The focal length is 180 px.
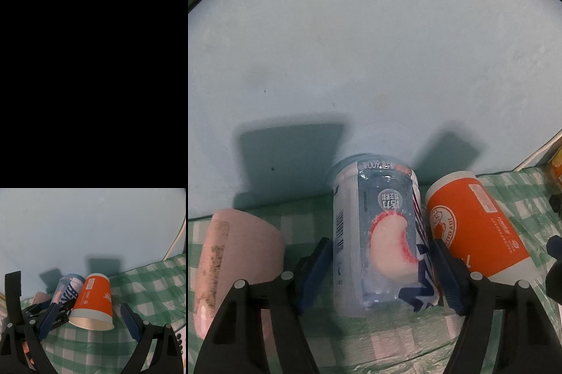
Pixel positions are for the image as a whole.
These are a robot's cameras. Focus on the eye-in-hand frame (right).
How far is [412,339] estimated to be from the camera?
4.25 inches

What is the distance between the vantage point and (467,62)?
0.092 m

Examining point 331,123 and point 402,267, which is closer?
point 402,267

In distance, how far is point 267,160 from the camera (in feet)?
0.423

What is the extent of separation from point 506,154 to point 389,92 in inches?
8.40

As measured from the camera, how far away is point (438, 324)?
0.383ft

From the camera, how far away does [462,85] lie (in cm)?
11.0

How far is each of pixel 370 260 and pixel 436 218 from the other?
79mm

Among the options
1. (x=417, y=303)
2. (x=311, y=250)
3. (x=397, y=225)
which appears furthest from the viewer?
(x=311, y=250)

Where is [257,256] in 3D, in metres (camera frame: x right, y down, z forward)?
(-0.077, 0.044, 0.089)

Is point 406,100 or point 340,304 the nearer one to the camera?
point 340,304

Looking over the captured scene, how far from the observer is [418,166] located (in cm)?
18.7

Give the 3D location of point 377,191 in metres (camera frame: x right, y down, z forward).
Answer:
(0.001, 0.003, 0.110)

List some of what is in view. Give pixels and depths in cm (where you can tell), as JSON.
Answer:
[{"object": "pink cup", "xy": [237, 259], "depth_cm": 7.7}, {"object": "clear cup", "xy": [381, 241]}, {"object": "pale blue wall", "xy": [381, 72], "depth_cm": 9.5}, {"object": "green checked cloth", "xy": [411, 342], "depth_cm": 10.6}]

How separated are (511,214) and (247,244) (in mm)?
293

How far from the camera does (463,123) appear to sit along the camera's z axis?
14.4 centimetres

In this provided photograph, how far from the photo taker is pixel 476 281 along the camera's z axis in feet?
0.211
